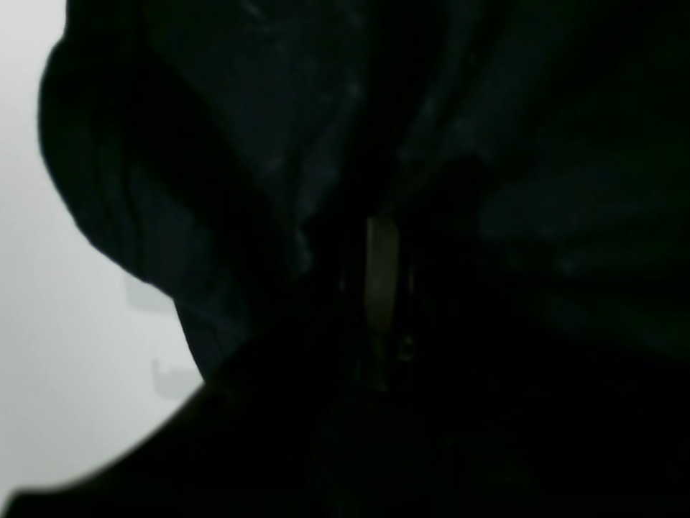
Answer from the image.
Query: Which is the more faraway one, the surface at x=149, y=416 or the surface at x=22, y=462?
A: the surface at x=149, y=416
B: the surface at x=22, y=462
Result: B
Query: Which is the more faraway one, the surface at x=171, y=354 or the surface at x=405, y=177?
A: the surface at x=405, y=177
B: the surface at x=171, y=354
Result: B
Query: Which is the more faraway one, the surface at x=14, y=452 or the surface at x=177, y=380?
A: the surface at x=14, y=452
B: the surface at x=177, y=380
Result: A
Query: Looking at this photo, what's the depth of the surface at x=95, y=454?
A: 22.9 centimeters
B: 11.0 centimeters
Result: A
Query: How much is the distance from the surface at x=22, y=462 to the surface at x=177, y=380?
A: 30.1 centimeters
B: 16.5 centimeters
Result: B
